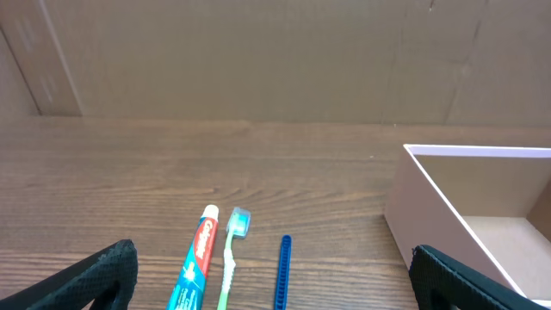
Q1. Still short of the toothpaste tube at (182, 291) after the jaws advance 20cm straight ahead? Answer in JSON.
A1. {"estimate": false}

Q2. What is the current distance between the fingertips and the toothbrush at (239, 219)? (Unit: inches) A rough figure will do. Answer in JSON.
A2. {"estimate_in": 10}

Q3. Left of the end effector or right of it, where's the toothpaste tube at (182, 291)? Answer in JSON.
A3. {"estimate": "left"}

